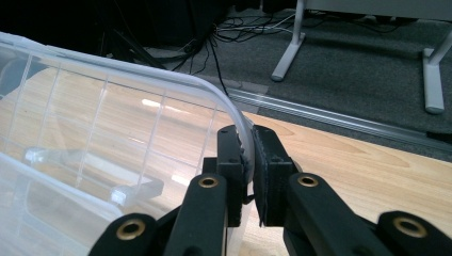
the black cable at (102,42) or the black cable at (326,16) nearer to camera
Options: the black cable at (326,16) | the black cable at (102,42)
the black cable at (102,42)
